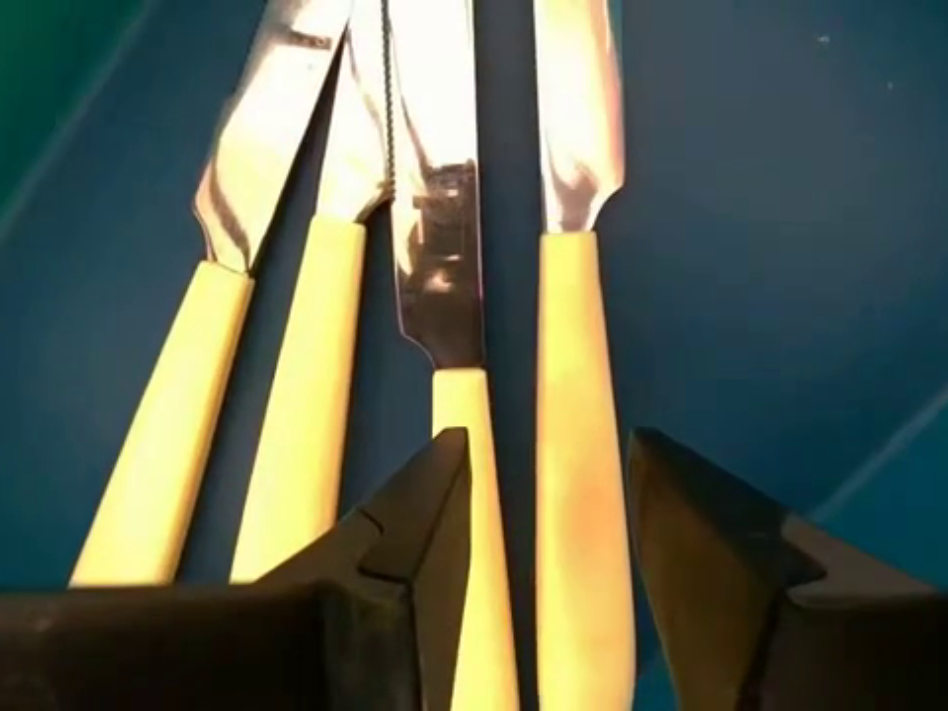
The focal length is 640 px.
The horizontal direction the silver blade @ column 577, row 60 must move in the image to reach the yellow handle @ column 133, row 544 is left.
Considering only the image's vertical axis, the way the silver blade lies from the yellow handle is up.
